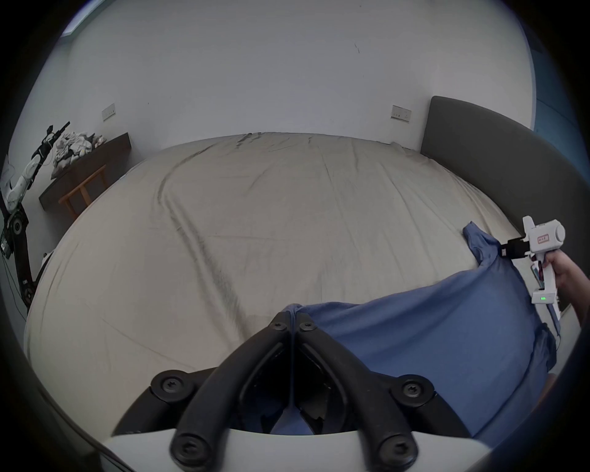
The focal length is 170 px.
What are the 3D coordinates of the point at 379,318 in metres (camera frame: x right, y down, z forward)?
(0.093, 0.090, 0.164)

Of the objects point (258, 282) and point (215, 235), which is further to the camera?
point (215, 235)

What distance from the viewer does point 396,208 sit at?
378 millimetres

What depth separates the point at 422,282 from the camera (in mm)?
225

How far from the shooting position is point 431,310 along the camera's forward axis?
0.171 m

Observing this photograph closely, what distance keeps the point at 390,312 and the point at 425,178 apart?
0.684 meters

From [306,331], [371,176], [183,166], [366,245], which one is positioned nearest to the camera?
[306,331]

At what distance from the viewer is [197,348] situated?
0.155 metres

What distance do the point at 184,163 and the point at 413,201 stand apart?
2.786ft

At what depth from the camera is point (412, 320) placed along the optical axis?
0.550 ft

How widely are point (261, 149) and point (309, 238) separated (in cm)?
56.9

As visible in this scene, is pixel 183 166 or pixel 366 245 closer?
pixel 366 245

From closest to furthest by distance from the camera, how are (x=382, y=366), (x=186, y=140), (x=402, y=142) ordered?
(x=382, y=366) → (x=186, y=140) → (x=402, y=142)

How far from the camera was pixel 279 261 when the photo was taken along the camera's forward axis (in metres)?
0.256

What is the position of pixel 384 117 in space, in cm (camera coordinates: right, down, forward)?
(61.8, -82.8, 92.9)

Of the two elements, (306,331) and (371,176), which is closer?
(306,331)

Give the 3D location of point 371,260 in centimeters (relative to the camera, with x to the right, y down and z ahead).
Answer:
(12.0, 3.8, 25.9)

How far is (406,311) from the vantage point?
0.169 metres

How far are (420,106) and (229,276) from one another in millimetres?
1573

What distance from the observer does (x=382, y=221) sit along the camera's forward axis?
13.19 inches

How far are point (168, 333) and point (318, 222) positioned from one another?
0.301 m

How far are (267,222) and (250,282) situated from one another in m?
0.130

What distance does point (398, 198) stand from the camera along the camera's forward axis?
1.358 feet
